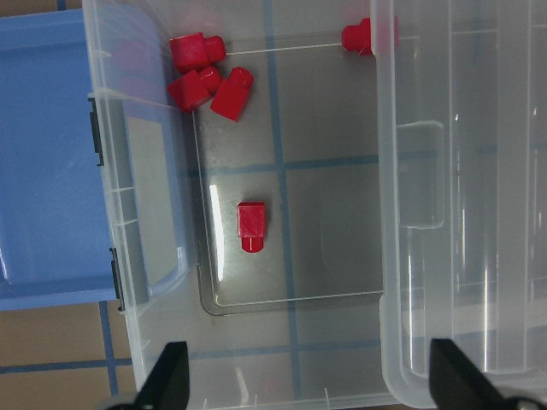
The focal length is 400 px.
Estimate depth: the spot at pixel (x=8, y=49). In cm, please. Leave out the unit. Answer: 47.4
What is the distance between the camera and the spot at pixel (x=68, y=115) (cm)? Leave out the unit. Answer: 48.8
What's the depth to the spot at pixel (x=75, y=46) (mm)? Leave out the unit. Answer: 477
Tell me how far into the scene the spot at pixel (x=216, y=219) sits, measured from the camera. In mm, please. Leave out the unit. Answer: 505
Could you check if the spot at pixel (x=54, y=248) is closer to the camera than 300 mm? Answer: Nope.
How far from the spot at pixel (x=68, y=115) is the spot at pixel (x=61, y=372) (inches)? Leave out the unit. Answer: 13.6
